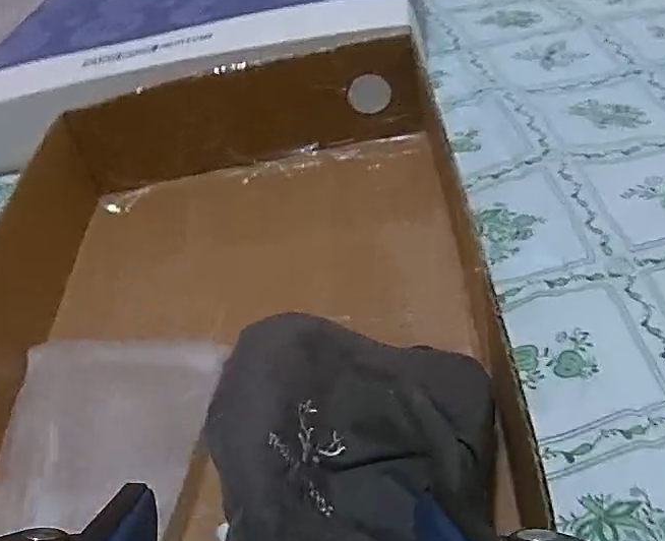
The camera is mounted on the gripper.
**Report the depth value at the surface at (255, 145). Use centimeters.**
~45.1 cm

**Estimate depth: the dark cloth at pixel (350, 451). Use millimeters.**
~229 mm

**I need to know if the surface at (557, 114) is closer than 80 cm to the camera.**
yes

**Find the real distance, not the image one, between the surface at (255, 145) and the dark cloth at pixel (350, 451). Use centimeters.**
~26.2 cm

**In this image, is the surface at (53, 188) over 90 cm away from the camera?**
no

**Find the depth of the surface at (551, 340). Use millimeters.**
~304 mm

